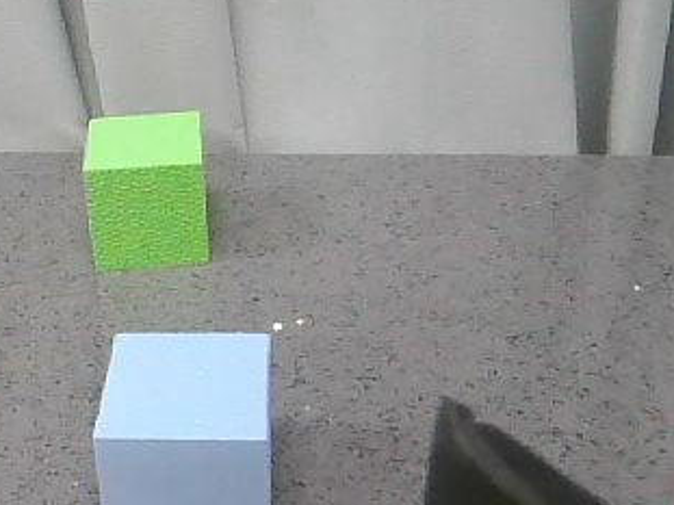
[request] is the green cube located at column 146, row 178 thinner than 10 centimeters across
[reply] yes
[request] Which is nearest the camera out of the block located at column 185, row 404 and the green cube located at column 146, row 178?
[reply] block
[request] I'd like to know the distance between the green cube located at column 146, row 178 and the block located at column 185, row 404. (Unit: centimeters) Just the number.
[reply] 18.3
